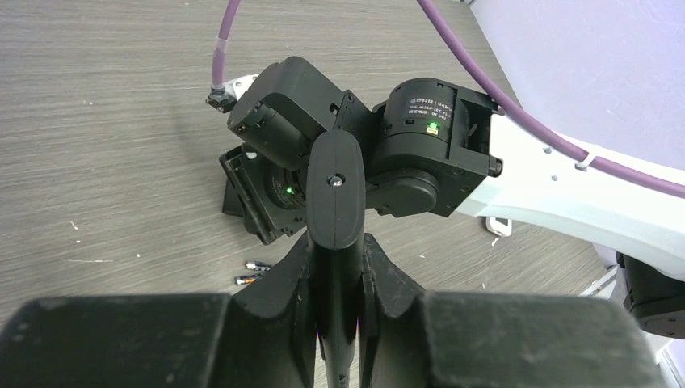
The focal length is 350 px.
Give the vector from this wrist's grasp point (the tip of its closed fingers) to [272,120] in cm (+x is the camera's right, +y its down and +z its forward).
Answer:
(-4.1, -6.6, 7.2)

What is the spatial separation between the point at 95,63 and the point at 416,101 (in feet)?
1.336

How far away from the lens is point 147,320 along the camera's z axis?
3.3 centimetres

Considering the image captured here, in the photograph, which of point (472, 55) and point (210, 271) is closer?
point (210, 271)

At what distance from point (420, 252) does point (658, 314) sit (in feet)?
0.966

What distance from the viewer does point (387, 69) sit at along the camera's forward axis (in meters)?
0.646

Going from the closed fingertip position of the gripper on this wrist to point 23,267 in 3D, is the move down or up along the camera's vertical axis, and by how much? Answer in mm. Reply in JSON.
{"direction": "down", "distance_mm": 50}

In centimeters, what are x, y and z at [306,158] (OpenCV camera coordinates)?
(-2.5, -2.5, 24.1)

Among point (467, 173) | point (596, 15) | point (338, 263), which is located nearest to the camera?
point (338, 263)

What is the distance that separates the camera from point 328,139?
0.316 feet

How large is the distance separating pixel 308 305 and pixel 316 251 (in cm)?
1.6

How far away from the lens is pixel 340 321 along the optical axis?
9.8cm

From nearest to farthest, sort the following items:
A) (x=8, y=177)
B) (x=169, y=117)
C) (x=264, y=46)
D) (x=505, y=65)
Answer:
(x=8, y=177) → (x=169, y=117) → (x=264, y=46) → (x=505, y=65)

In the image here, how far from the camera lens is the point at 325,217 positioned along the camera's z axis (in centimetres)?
8.3

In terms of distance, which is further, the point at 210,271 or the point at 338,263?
the point at 210,271

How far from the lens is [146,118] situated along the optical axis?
16.52 inches

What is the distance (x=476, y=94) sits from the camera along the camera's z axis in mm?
229

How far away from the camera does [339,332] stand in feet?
0.335

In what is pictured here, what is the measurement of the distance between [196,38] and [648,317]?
58.8 cm

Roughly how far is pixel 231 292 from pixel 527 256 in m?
0.522

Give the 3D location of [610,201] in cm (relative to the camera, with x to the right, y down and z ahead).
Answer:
(16.3, 0.4, 21.0)

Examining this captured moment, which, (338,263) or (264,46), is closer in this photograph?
(338,263)

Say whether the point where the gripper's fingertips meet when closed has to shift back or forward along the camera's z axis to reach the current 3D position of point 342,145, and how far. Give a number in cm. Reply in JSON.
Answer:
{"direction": "back", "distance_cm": 5.5}

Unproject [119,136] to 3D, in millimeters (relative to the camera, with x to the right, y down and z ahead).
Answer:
(-256, -68, 399)

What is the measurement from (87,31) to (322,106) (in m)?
0.390

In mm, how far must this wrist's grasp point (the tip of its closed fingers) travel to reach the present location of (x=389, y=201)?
80

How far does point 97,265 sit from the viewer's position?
34.7cm
